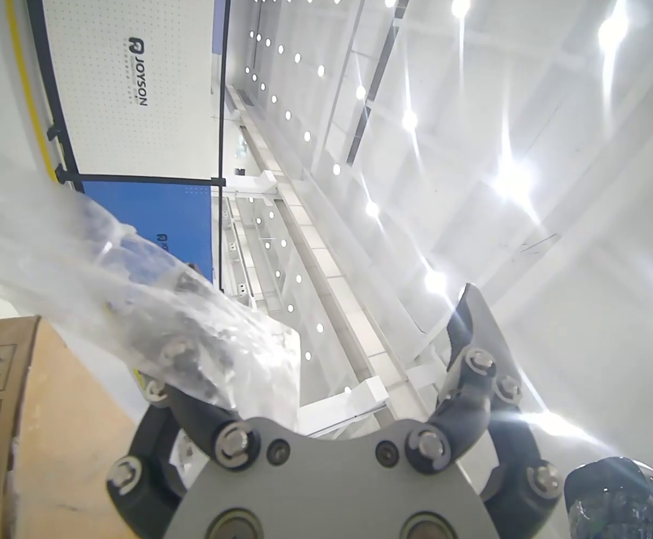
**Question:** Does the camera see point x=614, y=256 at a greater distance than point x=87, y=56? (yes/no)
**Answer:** yes

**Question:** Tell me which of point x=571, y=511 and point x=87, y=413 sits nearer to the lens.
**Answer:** point x=87, y=413

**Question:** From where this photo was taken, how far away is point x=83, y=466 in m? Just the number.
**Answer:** 0.199

